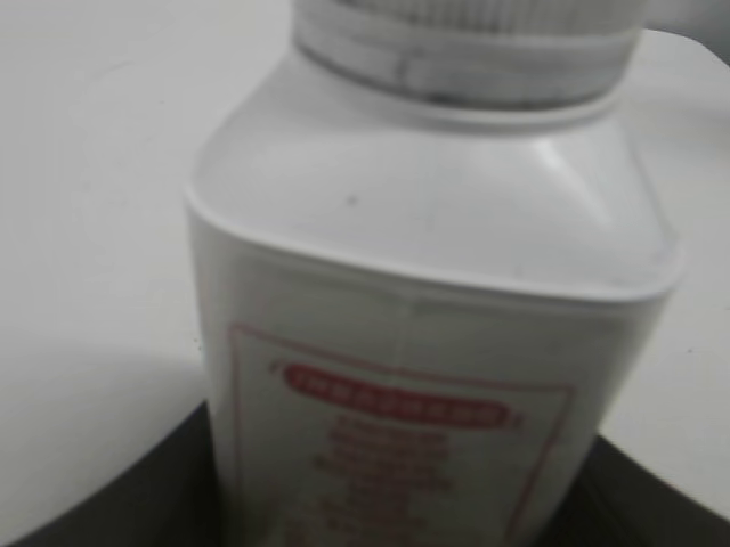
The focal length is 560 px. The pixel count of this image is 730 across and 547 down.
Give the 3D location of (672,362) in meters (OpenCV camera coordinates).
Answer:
(0.088, 0.031, 0.163)

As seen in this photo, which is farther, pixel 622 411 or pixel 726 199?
pixel 726 199

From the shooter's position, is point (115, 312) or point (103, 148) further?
point (103, 148)

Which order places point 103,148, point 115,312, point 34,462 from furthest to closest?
point 103,148
point 115,312
point 34,462

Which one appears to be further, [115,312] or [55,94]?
[55,94]

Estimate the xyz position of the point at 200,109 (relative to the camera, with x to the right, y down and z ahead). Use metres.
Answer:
(-0.077, -0.068, 0.264)

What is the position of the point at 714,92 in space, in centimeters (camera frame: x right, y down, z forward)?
(22.1, -10.2, 35.8)

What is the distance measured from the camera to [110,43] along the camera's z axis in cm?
31.3

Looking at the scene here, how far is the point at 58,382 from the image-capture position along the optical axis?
0.446 feet

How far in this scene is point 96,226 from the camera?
0.185 metres

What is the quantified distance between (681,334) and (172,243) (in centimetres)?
16.2

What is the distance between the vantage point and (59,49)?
29.8 cm

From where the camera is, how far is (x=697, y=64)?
0.402m

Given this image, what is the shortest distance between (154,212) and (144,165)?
0.109 feet

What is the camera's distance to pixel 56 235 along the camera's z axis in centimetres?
17.9

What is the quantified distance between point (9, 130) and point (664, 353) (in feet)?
0.823

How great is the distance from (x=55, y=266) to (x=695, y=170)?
27.1 cm

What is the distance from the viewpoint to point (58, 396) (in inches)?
5.22

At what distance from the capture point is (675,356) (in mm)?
166

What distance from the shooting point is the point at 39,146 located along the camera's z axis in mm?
220

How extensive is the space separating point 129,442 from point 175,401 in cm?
1.3

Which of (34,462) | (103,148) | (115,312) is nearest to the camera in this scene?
(34,462)

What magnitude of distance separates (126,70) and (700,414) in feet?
0.941
